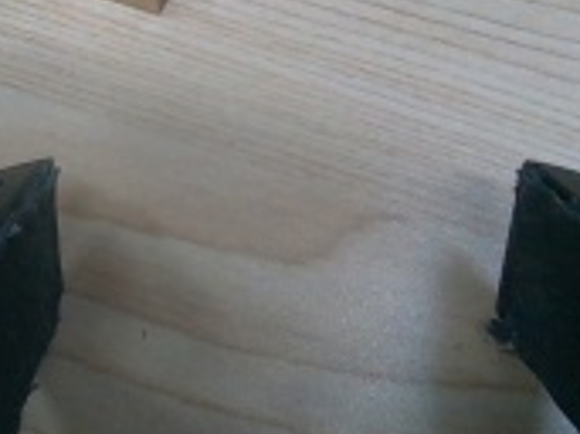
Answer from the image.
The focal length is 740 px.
How far from the camera would you say the surface at <483, 252> is? [mm]

116

Quick one: depth of the surface at <256, 296>? [mm]

109

What's the depth of the surface at <286, 123> in this frame? [mm]

123

Distance from camera: which is greater, the surface at <500, 361> or the surface at <571, 62>?

surface at <571, 62>

